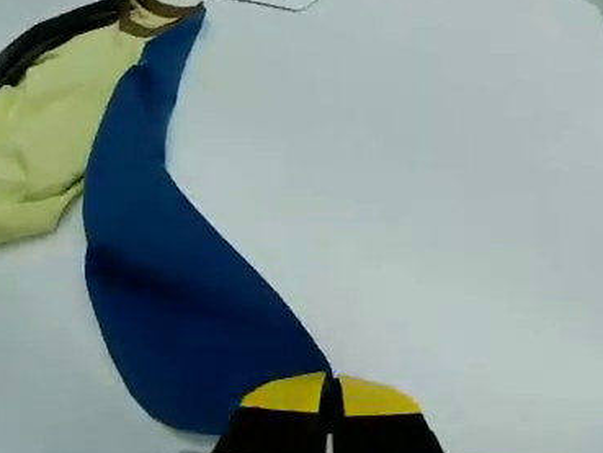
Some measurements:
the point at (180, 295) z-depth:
6.3 inches.
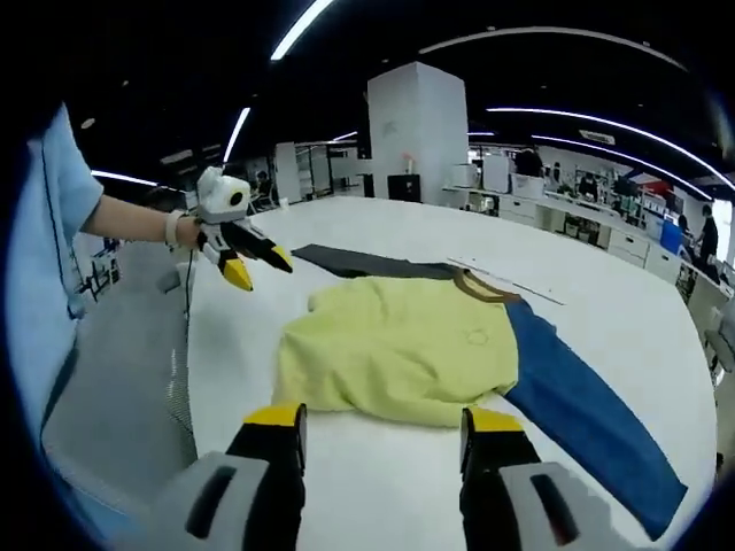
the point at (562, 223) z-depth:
133.5 inches.
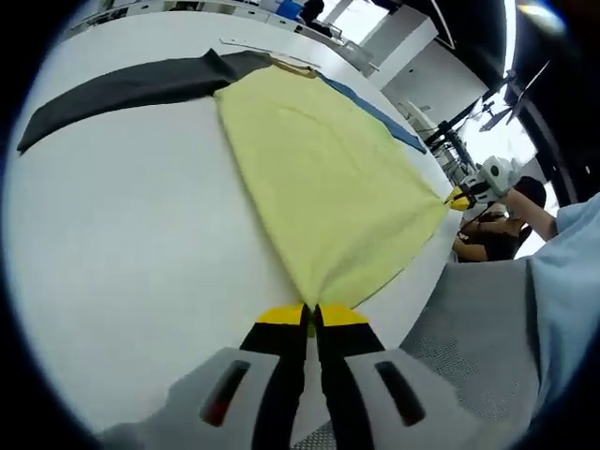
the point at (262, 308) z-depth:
4.4 inches.
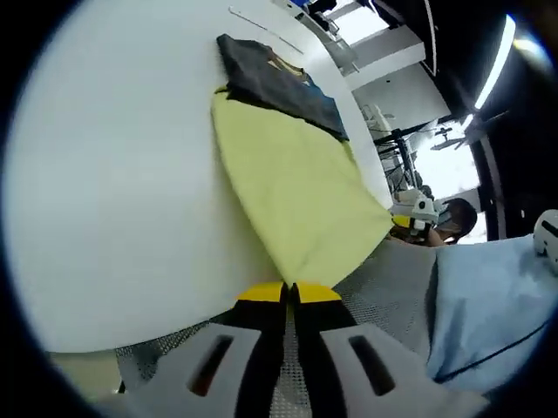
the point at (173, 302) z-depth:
4.1 inches.
